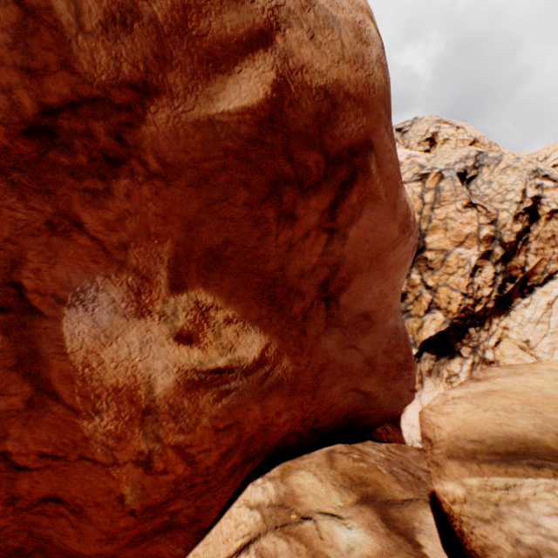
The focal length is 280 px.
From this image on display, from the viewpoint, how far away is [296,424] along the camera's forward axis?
6.33m

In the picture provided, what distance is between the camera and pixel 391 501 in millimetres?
4480

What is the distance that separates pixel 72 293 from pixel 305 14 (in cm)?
507

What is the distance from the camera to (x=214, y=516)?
5.77 m

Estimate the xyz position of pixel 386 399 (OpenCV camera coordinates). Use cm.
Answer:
(316, 354, 818)

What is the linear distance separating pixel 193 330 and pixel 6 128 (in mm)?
3392

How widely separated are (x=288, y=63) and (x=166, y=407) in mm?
5516

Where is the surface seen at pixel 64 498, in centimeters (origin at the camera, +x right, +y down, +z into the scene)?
(-349, 356, 453)

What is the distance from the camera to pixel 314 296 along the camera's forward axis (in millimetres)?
5645

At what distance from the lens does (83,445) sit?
4289 mm

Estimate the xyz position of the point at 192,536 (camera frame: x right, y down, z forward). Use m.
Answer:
(-1.74, 5.17, 5.60)

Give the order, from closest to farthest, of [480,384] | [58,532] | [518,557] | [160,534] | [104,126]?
[518,557]
[104,126]
[480,384]
[58,532]
[160,534]

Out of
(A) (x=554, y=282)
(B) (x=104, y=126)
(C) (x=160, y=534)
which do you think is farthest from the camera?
(A) (x=554, y=282)

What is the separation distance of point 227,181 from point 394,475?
609 cm

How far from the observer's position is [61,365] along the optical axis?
12.9 ft

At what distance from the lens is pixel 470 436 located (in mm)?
3273

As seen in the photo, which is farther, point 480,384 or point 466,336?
point 466,336

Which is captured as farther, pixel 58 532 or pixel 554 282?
pixel 554 282

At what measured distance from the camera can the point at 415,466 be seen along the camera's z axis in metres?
6.09

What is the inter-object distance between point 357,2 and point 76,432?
8.21 m

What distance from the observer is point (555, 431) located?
3.09 metres

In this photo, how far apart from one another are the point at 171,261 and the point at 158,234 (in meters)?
0.44

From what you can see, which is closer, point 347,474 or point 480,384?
point 480,384
